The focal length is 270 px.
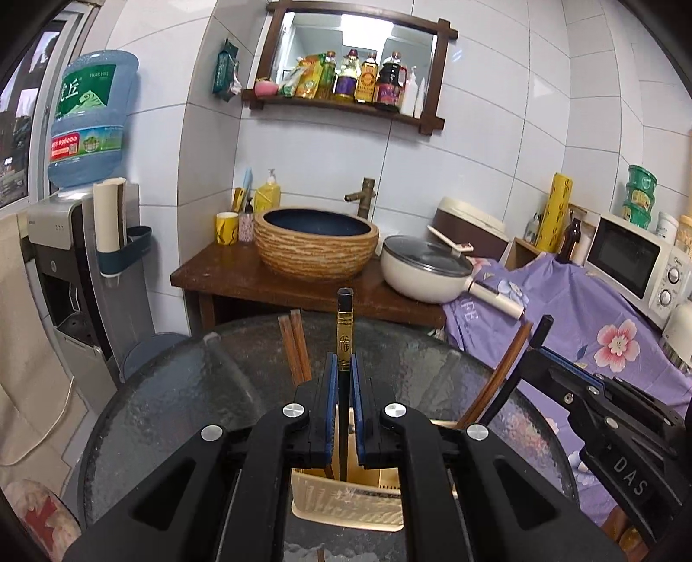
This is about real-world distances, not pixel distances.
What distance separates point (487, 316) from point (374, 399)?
72.1 cm

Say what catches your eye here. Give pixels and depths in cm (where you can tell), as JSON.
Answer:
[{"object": "gold band", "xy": [345, 337]}, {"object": "cream slotted utensil holder", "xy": [346, 506], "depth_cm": 17.2}, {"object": "woven basin", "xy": [316, 242], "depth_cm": 64.3}, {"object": "round glass table", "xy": [173, 389]}, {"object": "wooden stand", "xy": [260, 285], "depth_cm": 67.7}, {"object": "microwave", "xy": [636, 260]}]

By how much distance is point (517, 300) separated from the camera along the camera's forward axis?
2.109ft

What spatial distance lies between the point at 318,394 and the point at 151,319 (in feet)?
3.281

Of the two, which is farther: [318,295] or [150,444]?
[318,295]

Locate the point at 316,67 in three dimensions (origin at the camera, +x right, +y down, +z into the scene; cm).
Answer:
(-10.4, -79.9, 69.3)

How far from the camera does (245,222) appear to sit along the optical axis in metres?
0.902

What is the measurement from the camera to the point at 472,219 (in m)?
0.818

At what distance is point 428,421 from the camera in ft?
0.239

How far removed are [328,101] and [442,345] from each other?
85.6 centimetres

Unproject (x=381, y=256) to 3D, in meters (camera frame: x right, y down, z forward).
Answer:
(0.105, -0.100, 0.767)

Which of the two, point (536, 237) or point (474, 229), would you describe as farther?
point (536, 237)

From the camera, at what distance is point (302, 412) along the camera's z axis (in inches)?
3.09

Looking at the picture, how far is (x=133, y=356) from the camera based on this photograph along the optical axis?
0.637 m

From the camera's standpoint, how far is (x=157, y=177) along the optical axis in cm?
57.1

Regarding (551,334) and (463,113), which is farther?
(463,113)

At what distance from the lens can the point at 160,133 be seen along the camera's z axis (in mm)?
511

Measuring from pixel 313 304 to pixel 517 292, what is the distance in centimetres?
58.8
